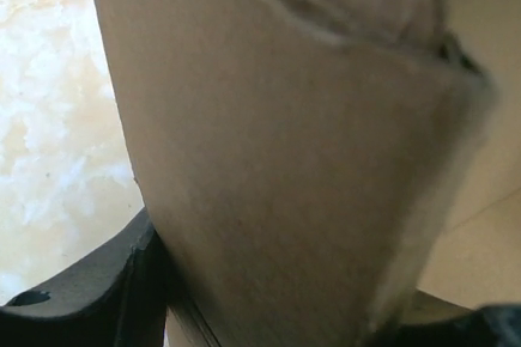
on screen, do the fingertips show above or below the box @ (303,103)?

below

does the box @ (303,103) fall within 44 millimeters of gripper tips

nope

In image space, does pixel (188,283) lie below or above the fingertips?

below

